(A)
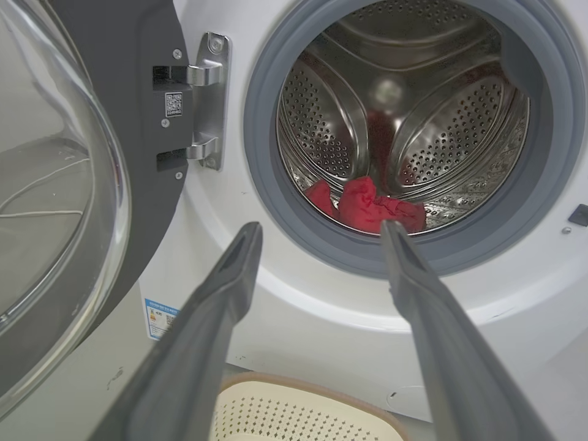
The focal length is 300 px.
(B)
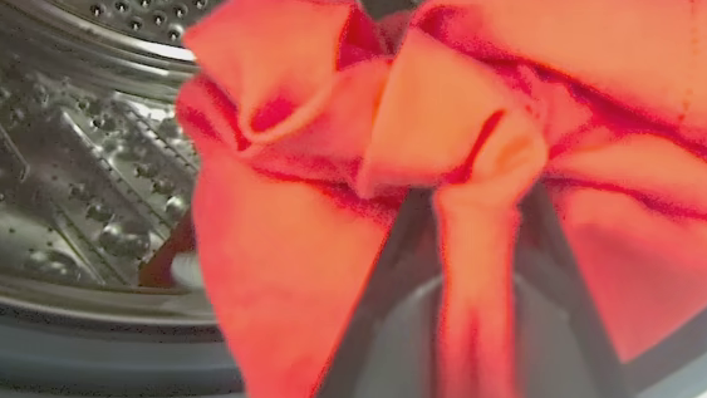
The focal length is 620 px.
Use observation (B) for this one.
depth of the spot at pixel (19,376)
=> 206 mm
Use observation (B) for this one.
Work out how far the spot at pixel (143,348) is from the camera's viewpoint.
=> 234 mm
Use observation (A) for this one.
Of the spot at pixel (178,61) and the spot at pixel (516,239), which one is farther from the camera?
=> the spot at pixel (516,239)
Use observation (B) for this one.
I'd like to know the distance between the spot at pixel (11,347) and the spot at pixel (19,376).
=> 9 mm
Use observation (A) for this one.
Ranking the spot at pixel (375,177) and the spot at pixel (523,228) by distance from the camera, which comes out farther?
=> the spot at pixel (375,177)
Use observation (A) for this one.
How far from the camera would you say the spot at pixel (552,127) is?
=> 256 mm
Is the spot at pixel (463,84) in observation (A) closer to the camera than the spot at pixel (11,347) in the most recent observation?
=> no
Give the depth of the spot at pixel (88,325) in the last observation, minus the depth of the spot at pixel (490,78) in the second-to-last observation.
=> -342 mm
